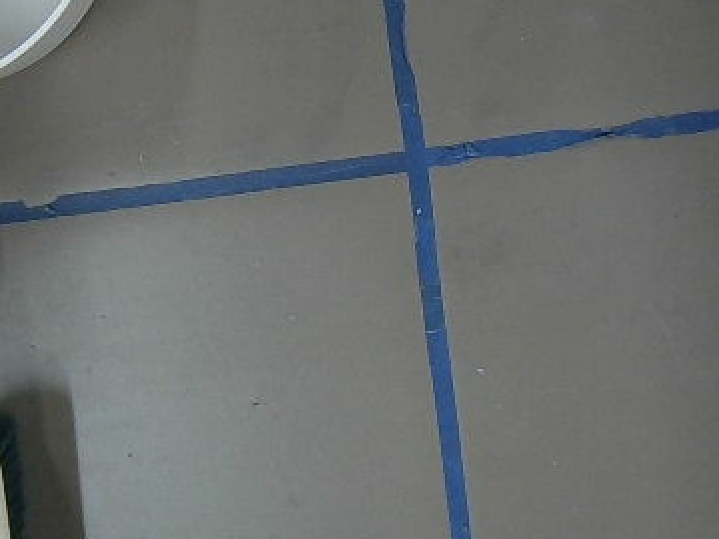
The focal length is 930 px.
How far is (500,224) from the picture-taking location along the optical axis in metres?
0.455

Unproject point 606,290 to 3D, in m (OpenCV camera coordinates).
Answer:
(0.121, 0.010, 0.461)

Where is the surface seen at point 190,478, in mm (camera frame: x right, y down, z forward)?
(-84, 104, 465)

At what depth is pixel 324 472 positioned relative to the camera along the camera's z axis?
46.6 cm

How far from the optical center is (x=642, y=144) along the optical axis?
453 millimetres

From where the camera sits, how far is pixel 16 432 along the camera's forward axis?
45.9 cm

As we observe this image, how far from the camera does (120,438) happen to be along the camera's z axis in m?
0.461

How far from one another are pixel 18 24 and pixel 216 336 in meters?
0.177

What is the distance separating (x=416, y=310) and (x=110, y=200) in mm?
158

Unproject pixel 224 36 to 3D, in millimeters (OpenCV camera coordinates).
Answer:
(-64, -111, 441)

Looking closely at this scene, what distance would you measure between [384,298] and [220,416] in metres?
0.100

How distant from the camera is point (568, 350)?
18.25 inches

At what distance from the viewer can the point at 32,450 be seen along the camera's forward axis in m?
0.460

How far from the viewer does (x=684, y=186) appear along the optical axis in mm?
456

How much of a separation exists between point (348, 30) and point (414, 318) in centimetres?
14.3

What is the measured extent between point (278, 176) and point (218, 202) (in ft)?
0.104

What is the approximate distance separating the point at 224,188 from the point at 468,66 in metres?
0.131

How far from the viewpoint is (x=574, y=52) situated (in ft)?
1.465
